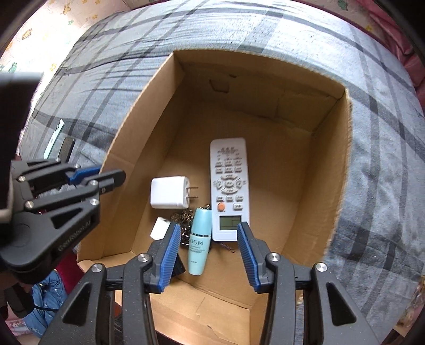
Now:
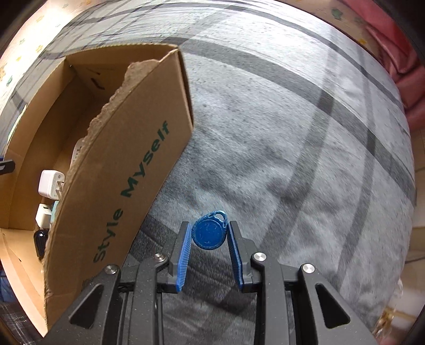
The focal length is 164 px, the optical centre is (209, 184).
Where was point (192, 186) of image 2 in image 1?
hidden
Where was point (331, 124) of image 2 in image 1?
[380, 122]
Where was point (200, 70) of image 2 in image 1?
hidden
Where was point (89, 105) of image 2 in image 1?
[192, 107]
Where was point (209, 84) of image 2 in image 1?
hidden
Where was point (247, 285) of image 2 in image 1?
on the gripper
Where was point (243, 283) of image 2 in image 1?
on the gripper
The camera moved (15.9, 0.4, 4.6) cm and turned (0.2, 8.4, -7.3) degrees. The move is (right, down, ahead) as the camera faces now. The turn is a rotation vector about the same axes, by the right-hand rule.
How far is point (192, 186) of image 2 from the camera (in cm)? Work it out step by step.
In image 1: hidden, so can't triangulate
Depth ≈ 17.0 cm
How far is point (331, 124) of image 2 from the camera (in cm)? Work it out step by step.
In image 1: (380, 122)
Lens distortion: too large to triangulate
Depth ≈ 18.0 cm
